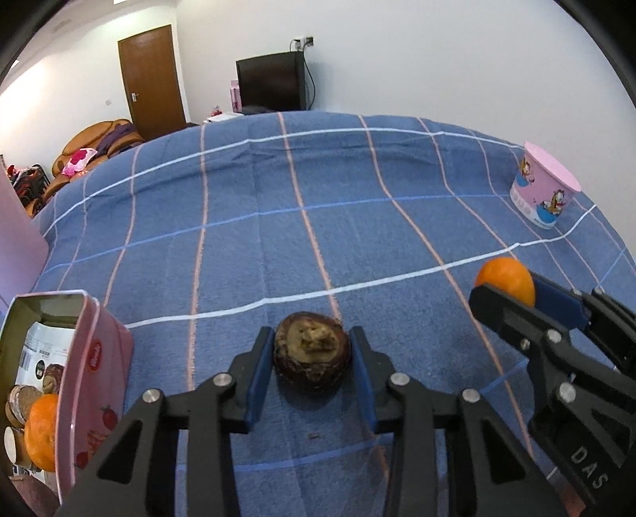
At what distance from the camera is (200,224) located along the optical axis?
19.8 cm

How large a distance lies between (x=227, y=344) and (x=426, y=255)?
0.499 feet

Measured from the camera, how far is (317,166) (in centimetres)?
22.7

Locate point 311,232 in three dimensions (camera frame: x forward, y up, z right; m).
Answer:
(0.188, 0.031, 0.000)

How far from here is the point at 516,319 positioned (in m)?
0.070

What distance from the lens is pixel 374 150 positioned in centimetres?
23.1

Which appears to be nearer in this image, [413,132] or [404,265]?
[404,265]

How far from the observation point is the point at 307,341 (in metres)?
0.101

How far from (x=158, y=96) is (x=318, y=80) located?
3154 mm

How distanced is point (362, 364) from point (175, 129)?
4.407 m

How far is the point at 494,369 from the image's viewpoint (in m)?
0.109

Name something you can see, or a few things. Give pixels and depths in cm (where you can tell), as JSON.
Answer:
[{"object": "open pink tin", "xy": [95, 382]}, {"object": "blue checked cloth", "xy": [358, 223], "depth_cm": 19.6}, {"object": "dark brown fruit", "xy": [312, 355], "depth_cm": 10.0}]

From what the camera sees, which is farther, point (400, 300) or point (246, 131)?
point (246, 131)

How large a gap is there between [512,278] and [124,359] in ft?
0.707

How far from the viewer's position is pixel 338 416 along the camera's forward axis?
0.337 feet

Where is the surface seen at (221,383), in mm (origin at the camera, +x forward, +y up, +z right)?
(74, -39, -31)

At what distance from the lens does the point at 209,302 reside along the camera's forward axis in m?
0.146

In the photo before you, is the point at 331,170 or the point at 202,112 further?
the point at 202,112
